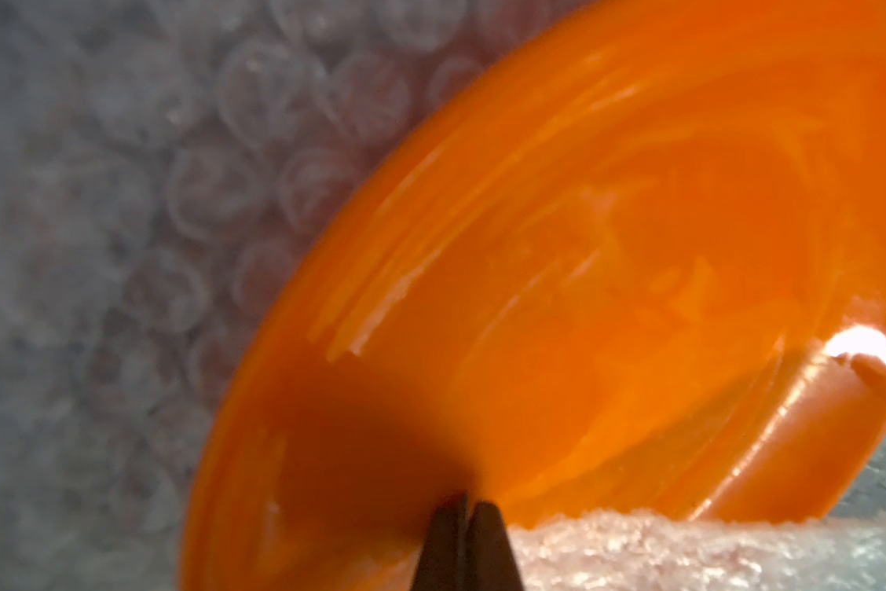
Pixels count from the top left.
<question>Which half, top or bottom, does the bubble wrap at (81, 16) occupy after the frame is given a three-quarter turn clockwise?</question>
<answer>bottom</answer>
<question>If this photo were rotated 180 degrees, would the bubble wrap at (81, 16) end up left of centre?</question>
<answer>no</answer>
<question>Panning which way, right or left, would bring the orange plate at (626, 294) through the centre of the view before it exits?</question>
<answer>right</answer>
